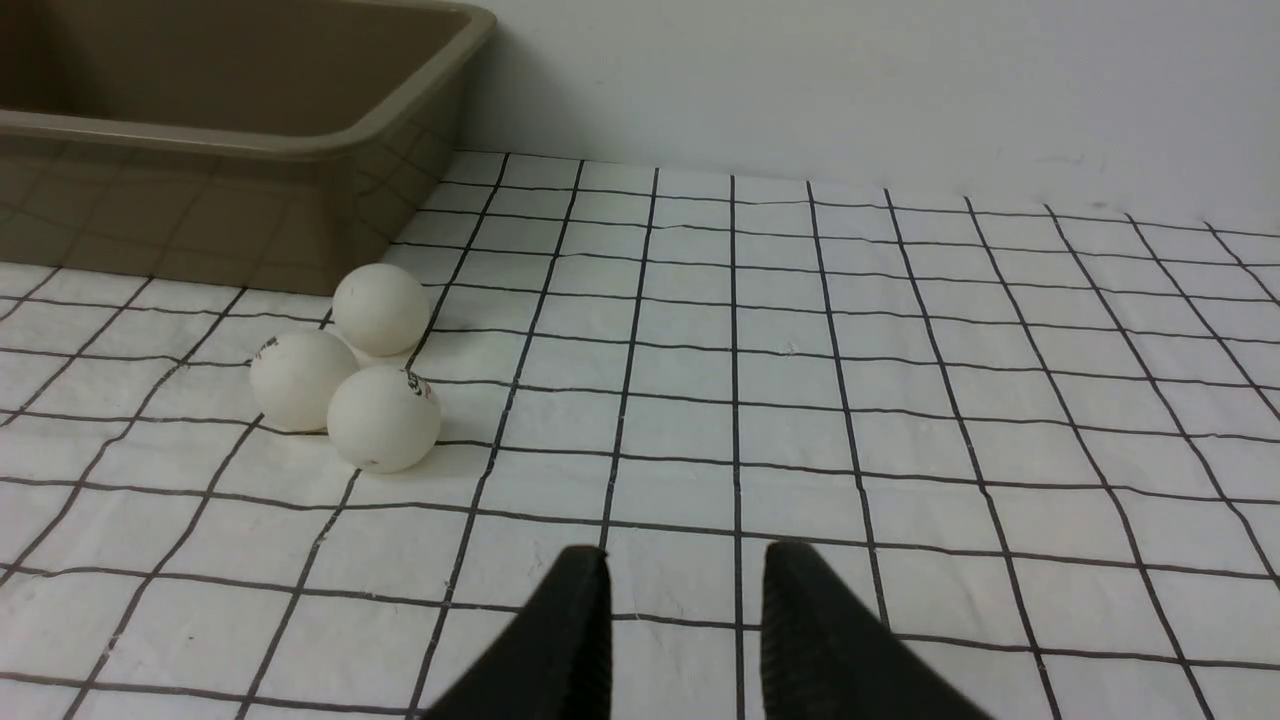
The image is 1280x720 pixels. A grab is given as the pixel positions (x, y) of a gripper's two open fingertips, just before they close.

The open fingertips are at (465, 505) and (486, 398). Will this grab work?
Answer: No

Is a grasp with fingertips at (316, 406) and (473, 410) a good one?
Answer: No

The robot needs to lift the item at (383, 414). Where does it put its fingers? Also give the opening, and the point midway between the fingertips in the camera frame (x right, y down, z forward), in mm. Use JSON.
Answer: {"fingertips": [[302, 502], [475, 400]], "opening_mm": 79, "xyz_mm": [-99, 27, 343]}

